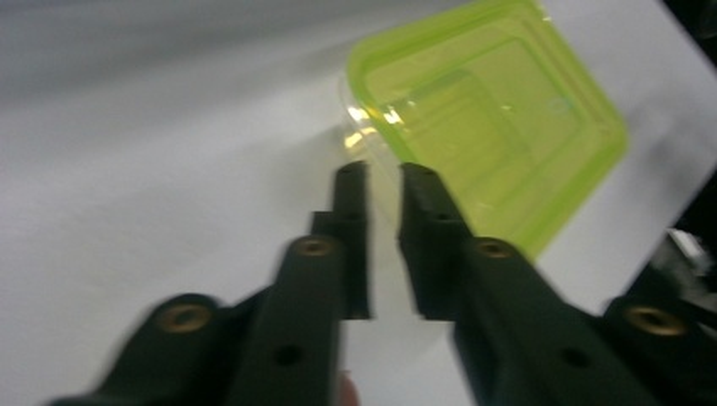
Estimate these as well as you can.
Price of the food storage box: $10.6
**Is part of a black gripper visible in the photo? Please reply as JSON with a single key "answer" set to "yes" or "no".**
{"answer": "yes"}

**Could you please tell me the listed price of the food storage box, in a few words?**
$10.6

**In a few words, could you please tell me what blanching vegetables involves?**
Brief boiling, then rapid cooling

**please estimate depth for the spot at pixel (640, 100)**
~12.7 in

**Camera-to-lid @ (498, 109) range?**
~6.8 in

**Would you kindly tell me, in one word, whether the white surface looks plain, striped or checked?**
Plain

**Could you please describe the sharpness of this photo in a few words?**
Blurry and soft overall

